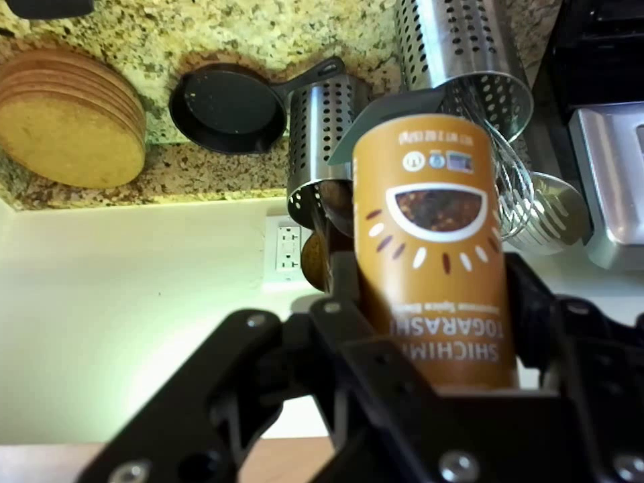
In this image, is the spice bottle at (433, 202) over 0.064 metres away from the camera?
Yes.
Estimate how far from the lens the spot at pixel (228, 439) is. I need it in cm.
9.6 centimetres.
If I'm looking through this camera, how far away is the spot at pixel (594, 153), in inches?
20.7 inches.
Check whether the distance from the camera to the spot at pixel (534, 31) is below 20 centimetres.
No.
